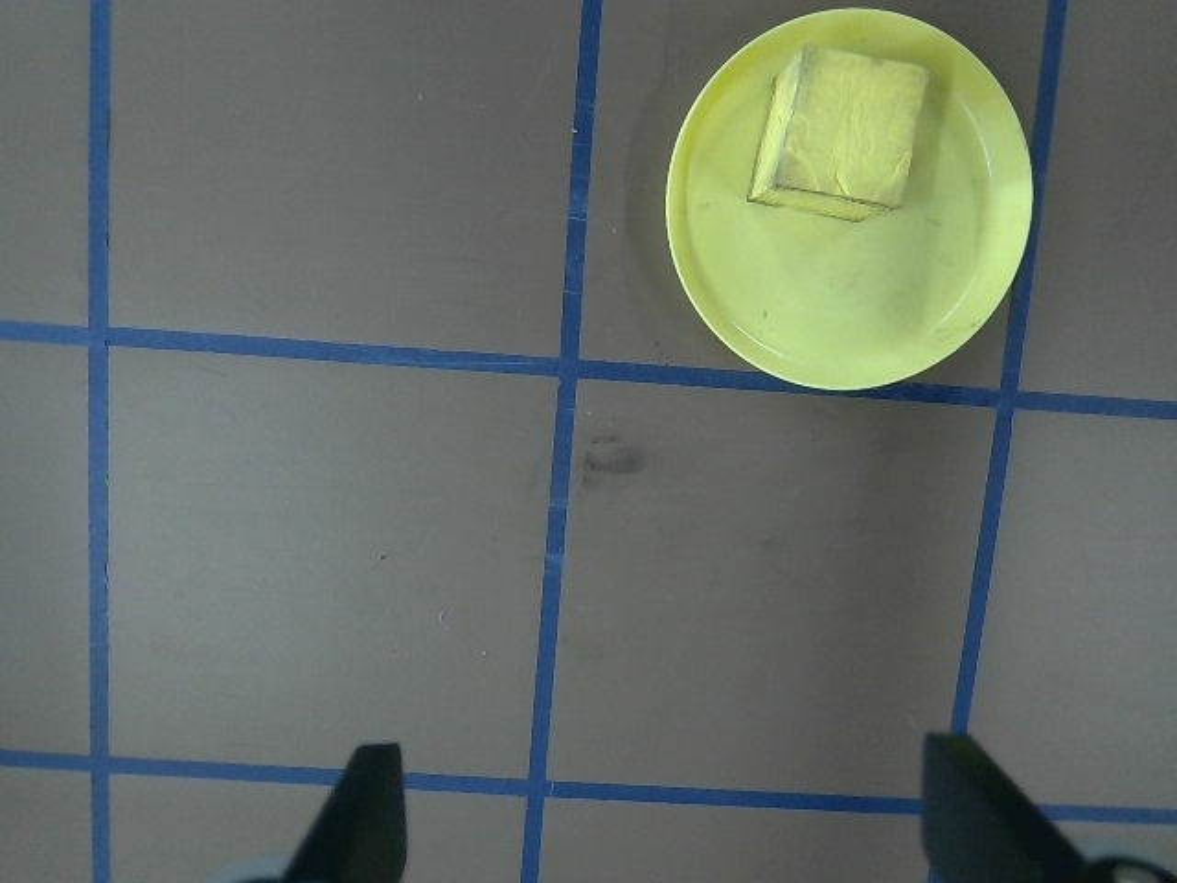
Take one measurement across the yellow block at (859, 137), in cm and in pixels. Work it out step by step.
Real size ~ 6.7 cm
Edges: (768, 119), (911, 148)
Size in pixels = sqrt((911 - 768)**2 + (148 - 119)**2) = 146 px
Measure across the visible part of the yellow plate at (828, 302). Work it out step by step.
Real size ~ 18.4 cm
Edges: (666, 198), (1030, 198)
Size in pixels = 1030 - 666 = 364 px
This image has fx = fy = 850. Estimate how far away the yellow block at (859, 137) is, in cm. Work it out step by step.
Depth = focal length * real size / size in pixels = 850 * 6.7 / 146 = 39.0 cm
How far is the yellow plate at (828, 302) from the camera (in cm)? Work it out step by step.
Depth = focal length * real size / size in pixels = 850 * 18.4 / 364 = 43.0 cm
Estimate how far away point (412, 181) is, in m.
0.43
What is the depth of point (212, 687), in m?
0.47
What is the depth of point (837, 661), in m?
0.48
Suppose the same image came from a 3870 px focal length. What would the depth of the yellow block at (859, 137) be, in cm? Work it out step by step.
Depth = focal length * real size / size in pixels = 3870 * 6.7 / 146 = 177.6 cm
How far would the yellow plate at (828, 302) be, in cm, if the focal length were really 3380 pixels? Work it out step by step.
Depth = focal length * real size / size in pixels = 3380 * 18.4 / 364 = 170.9 cm
